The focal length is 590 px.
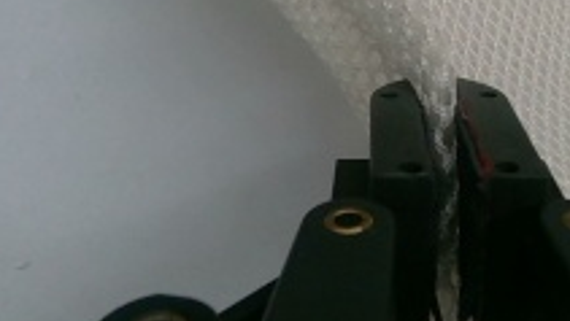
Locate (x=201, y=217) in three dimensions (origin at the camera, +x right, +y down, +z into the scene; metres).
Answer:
(-0.021, 0.014, 0.160)

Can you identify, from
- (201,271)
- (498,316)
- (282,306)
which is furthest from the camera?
(201,271)

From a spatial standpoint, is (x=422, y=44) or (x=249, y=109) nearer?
(x=422, y=44)

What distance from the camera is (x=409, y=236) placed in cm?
7.9

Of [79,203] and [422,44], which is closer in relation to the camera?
[422,44]

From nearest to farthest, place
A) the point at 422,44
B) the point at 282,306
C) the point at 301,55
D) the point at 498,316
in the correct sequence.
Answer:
1. the point at 282,306
2. the point at 498,316
3. the point at 422,44
4. the point at 301,55

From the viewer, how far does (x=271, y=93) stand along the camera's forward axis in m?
0.179

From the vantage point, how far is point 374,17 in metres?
0.117

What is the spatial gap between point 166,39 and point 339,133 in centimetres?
6.3

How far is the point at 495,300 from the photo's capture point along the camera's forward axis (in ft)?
0.262

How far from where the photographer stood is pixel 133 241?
15.6cm

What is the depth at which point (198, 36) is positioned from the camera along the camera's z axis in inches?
7.41

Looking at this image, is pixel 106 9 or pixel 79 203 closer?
pixel 79 203

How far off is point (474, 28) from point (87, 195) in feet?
0.378

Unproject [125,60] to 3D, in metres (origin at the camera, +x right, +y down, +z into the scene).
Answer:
(-0.047, -0.031, 0.183)

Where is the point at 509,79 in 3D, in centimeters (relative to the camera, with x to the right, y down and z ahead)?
(6.5, -2.3, 16.0)

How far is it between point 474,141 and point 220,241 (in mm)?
87

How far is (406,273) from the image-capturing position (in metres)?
0.080

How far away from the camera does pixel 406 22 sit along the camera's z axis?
11.0cm

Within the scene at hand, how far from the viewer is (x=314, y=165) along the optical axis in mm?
167

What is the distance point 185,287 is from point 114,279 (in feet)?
0.055

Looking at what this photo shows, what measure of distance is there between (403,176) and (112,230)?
10.1 cm
